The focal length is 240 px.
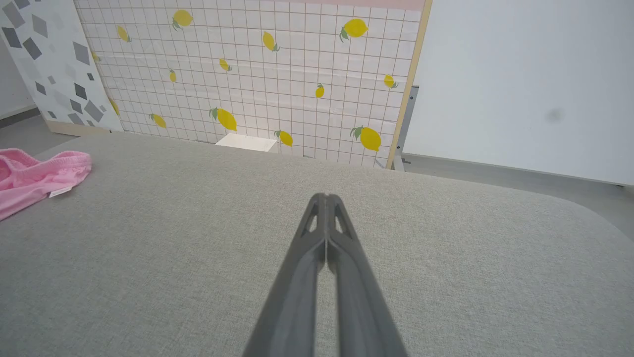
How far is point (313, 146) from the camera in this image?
936mm

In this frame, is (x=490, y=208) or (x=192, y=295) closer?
(x=192, y=295)

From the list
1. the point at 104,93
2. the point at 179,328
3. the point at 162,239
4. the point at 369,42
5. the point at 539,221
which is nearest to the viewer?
the point at 179,328

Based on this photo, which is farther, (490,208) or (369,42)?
(369,42)

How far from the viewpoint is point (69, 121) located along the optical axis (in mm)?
1166

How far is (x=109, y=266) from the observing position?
0.797 ft

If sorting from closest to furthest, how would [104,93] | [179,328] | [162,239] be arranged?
[179,328] → [162,239] → [104,93]

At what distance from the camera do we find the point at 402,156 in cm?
107.2

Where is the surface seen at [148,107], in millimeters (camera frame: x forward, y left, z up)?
(1017, 703, 294)

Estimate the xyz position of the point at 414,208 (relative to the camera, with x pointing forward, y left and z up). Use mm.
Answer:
(340, -138, -44)

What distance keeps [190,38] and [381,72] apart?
2.136ft

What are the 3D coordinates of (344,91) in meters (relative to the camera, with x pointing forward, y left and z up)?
(0.801, -0.096, 0.282)

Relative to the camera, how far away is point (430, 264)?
0.264 metres

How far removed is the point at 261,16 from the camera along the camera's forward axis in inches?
28.95

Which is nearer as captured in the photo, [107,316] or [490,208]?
[107,316]

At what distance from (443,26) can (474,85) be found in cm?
23.8

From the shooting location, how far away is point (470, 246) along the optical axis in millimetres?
288

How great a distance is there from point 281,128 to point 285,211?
663 mm

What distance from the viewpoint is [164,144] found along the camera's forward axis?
46.9 cm

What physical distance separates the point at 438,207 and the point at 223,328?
1.000 ft

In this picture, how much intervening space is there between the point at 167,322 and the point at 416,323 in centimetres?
21.6

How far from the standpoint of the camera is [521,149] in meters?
0.940

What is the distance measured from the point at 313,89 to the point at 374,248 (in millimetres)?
665
